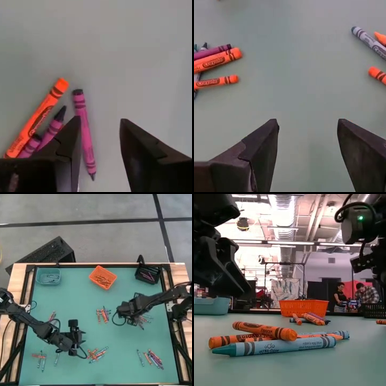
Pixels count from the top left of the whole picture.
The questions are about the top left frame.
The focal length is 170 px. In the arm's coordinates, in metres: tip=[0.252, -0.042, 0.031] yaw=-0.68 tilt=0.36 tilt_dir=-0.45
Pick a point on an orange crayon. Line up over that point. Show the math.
Orange crayon: pixel (38, 118)
Going straight down, the gripper lands at: (82, 108)
Error right in the picture ~ -0.037 m
Error up in the picture ~ -0.004 m
Picture right, in the arm's axes = (cos(yaw), sin(yaw)) = (cos(-0.68), sin(-0.68)) = (0.778, -0.629)
Picture up, in the arm's axes = (-sin(yaw), cos(yaw)) = (0.629, 0.778)
Move = error right * picture right + error up * picture up = -0.037 * (0.778, -0.629) + (-0.004) * (0.629, 0.778) = (-0.031, 0.020) m
Target = tip + move = (0.252, -0.042) + (-0.031, 0.020) = (0.221, -0.022) m
Distance to move = sqrt((-0.031)**2 + 0.020**2) = 0.037 m
Lined up to begin with (within 0.02 m)? 0.037 >= 0.02, so no
